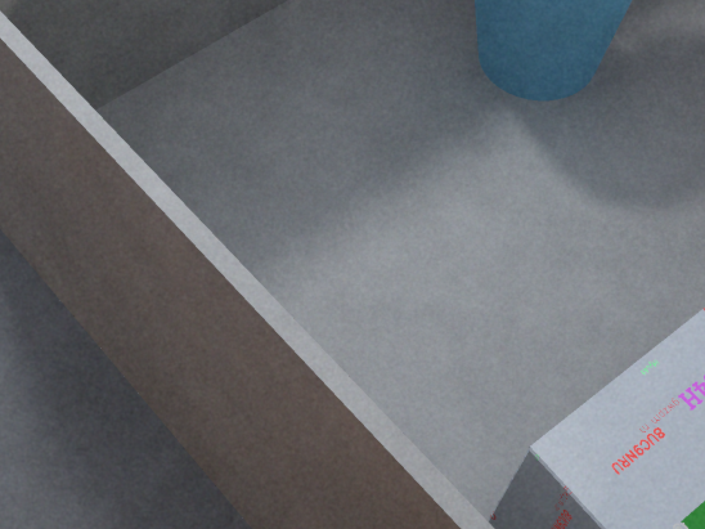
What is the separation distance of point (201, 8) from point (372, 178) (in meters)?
0.118

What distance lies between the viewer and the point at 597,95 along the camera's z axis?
62.8 centimetres

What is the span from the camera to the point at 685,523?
0.423 meters

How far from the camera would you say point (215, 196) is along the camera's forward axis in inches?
23.16

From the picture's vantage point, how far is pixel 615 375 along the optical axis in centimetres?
54.0

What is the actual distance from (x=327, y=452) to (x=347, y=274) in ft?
0.651

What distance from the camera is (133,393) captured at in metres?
0.533

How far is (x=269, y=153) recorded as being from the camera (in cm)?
60.3

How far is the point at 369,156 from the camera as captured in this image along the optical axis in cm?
60.4

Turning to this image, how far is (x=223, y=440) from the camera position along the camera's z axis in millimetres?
462

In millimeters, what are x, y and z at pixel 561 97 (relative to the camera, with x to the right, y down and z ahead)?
(100, -80, 626)

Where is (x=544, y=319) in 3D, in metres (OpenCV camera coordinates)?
(0.081, 0.023, 0.555)

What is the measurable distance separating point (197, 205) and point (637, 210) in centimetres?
19.8

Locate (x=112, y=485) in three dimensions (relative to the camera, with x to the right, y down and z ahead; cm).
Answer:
(-9.4, 8.7, 50.9)

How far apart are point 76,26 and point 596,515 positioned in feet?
1.018

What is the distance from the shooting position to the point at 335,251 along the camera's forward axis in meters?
0.572
